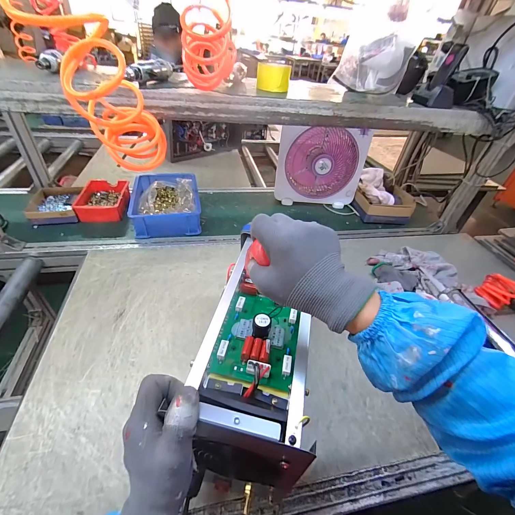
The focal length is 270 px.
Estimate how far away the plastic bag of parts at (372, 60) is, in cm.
58.3
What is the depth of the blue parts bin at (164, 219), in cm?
91.8
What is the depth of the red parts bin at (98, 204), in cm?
93.9
